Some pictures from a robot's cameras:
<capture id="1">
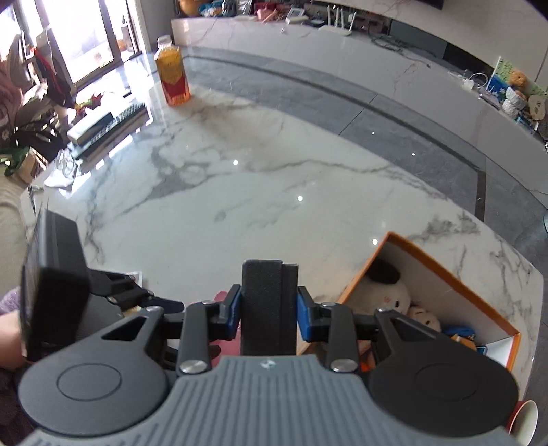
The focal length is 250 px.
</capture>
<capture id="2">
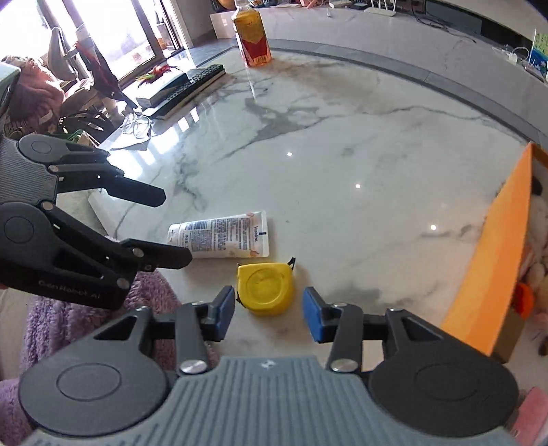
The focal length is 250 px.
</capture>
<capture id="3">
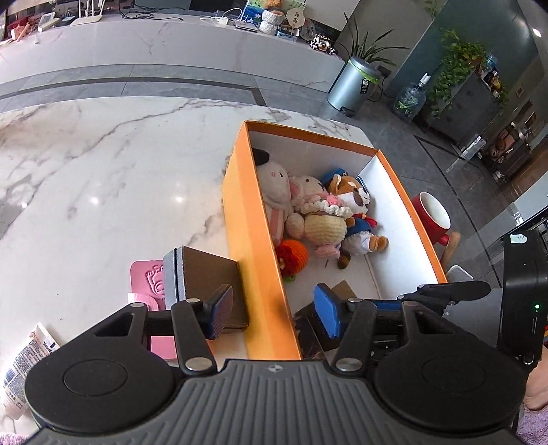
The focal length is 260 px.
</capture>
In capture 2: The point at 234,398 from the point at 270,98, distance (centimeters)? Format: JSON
{"estimate_cm": 47.8}

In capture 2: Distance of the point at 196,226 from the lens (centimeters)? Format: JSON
{"estimate_cm": 29.0}

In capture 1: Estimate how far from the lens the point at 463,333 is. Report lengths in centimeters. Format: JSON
{"estimate_cm": 21.7}

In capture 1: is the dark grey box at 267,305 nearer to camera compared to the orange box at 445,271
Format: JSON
{"estimate": true}

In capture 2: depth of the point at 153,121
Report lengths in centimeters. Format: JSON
{"estimate_cm": 49.2}

